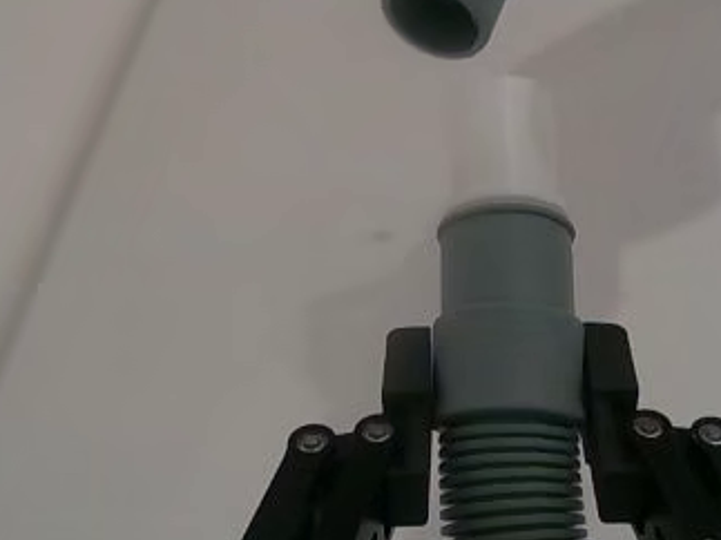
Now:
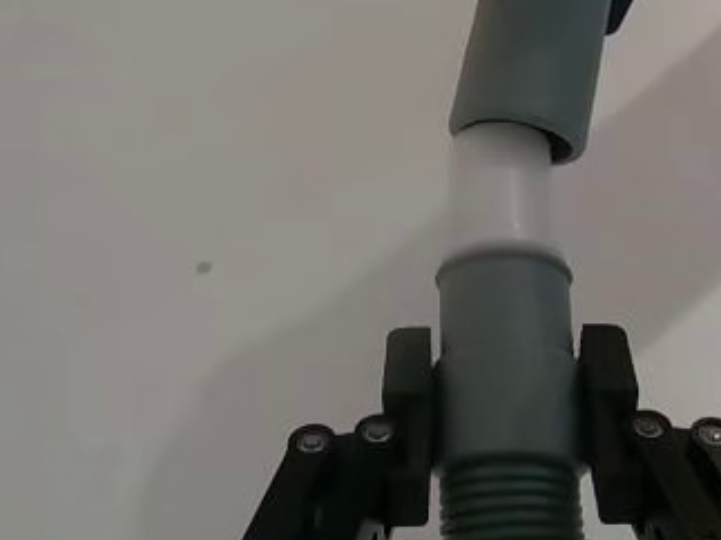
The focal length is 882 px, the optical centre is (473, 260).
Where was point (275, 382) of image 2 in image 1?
hidden
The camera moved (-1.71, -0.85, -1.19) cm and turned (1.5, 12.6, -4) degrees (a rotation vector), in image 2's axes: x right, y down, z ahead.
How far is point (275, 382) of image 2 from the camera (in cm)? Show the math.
Same point in image 1: hidden, so can't triangulate
Estimated depth ≈ 30.6 cm
